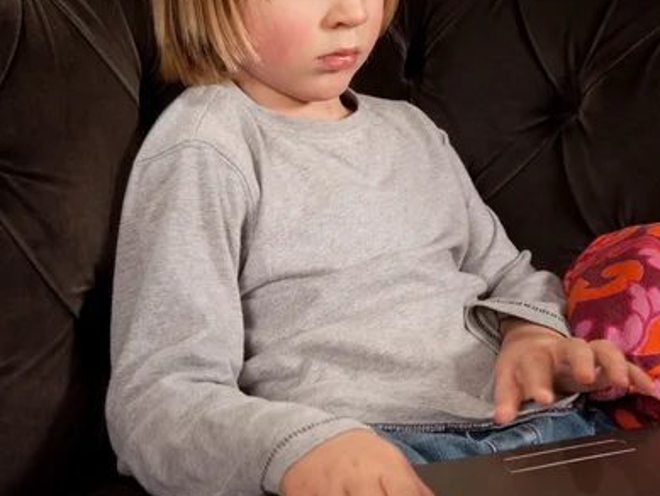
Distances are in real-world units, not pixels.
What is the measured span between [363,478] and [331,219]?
0.40m

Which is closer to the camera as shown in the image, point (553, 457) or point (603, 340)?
point (553, 457)

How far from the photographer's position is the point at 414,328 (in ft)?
3.28

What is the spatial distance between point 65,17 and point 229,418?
446 millimetres

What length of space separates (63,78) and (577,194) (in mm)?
623

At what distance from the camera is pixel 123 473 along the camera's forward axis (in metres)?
0.94

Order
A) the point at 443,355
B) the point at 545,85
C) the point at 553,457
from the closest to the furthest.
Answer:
1. the point at 553,457
2. the point at 443,355
3. the point at 545,85

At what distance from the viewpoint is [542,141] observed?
4.16 ft

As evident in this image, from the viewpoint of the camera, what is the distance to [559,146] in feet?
4.16

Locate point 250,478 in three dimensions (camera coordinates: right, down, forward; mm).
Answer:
(-55, 160, 731)

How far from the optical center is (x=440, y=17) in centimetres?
128

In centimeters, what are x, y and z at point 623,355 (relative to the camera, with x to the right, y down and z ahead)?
(25, 9, 90)

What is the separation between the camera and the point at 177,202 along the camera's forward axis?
36.1 inches

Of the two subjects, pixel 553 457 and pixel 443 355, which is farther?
pixel 443 355

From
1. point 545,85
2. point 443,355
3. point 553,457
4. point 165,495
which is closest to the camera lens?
point 553,457

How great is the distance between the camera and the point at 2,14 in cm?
93

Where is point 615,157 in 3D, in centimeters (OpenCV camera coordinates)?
(34, -11, 124)

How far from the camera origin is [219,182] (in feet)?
3.10

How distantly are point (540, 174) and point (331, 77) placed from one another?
1.17ft

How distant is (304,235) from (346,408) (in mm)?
172

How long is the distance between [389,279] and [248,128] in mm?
200

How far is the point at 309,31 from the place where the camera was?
3.25 ft

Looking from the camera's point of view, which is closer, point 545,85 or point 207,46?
point 207,46
